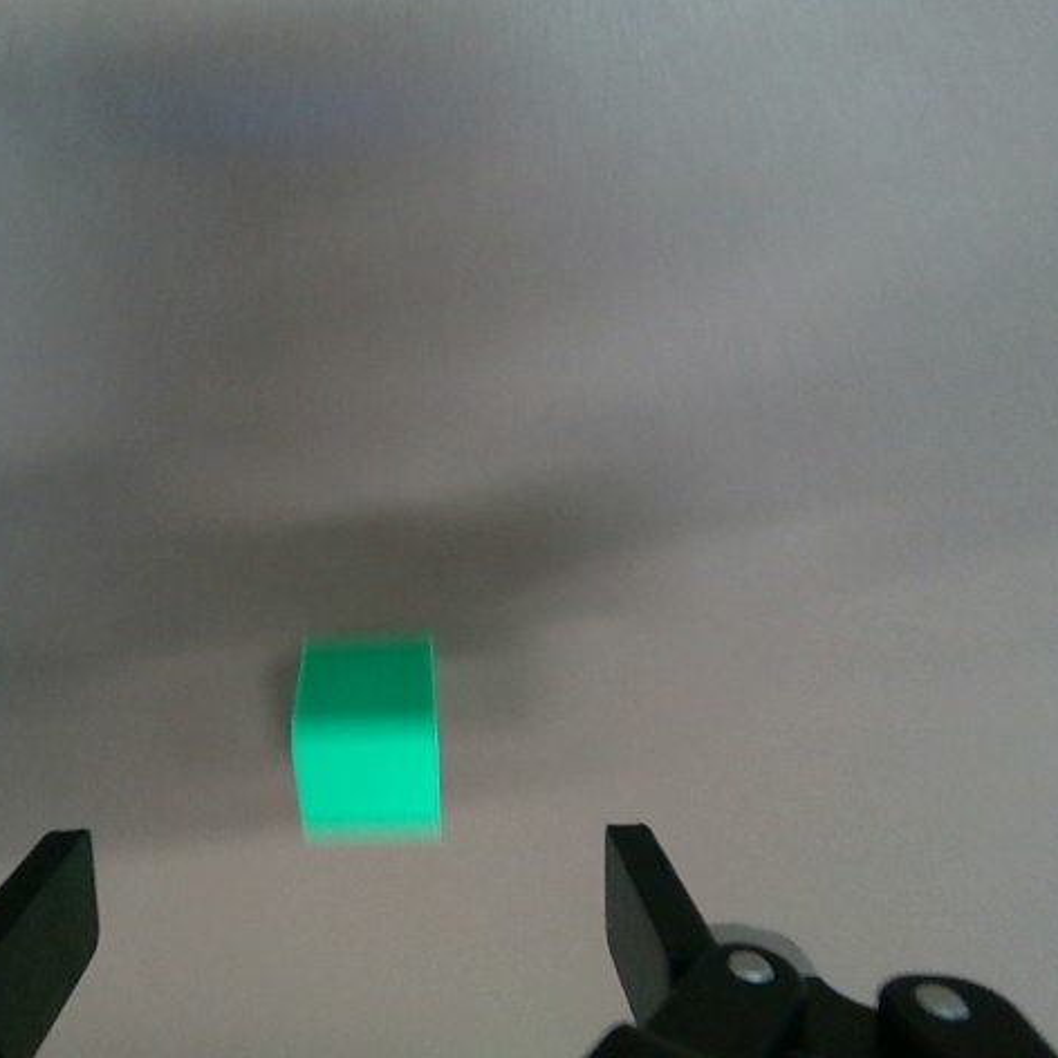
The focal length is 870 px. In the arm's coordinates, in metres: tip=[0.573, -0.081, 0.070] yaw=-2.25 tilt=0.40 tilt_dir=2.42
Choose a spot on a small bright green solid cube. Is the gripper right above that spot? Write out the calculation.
Small bright green solid cube: at (366, 704)
Going straight down, the gripper lands at: (369, 600)
Gap right in the picture ~ 0.000 m
Gap up in the picture ~ -0.013 m
Picture right, in the arm's axes = (cos(yaw), sin(yaw)) = (cos(-2.25), sin(-2.25)) = (-0.628, -0.778)
Picture up, in the arm's axes = (-sin(yaw), cos(yaw)) = (0.778, -0.628)
Move = gap right * picture right + gap up * picture up = 0.000 * (-0.628, -0.778) + (-0.013) * (0.778, -0.628) = (-0.010, 0.008) m
Target = tip + move = (0.573, -0.081) + (-0.010, 0.008) = (0.563, -0.073) m
Length of the move = sqrt((-0.010)**2 + 0.008**2) = 0.013 m
Lined up (within 0.02 m)? 0.013 < 0.02, so yes
